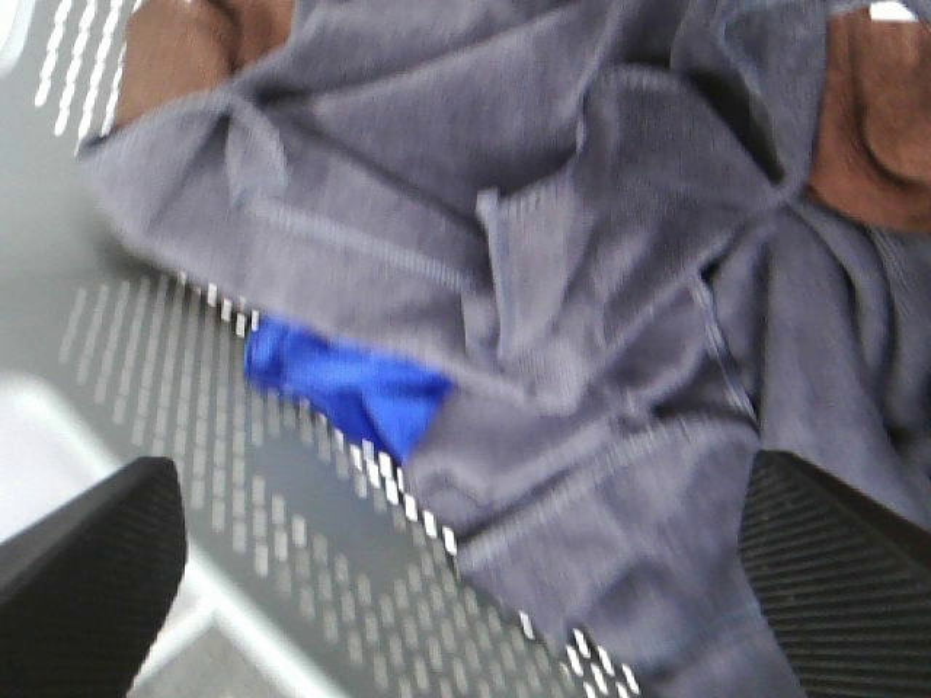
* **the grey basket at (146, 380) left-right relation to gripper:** left
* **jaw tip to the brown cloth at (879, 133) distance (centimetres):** 15.6
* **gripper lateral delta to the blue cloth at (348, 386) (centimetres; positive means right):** -4.5
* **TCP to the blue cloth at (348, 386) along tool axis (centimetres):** 16.6
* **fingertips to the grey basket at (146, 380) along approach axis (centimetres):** 14.6
